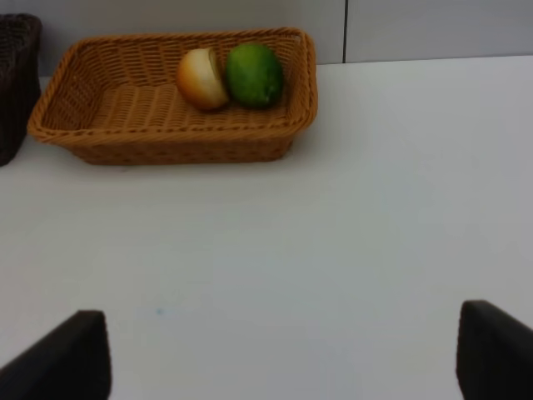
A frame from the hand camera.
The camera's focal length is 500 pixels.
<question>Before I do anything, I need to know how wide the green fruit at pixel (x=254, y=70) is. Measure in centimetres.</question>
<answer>approximately 6 cm</answer>
